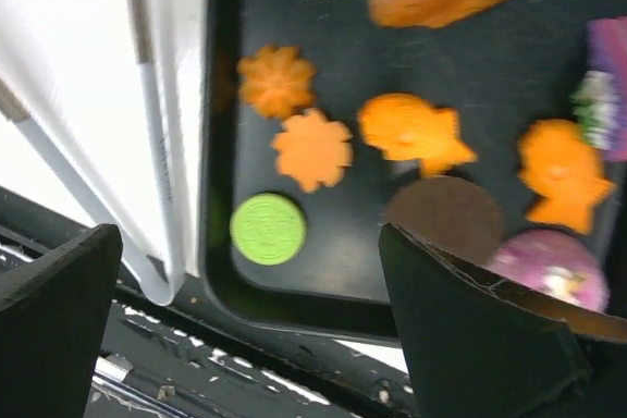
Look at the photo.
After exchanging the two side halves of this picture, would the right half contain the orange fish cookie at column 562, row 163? No
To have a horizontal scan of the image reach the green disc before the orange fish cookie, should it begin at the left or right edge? Left
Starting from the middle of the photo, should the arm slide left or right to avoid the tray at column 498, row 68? Left
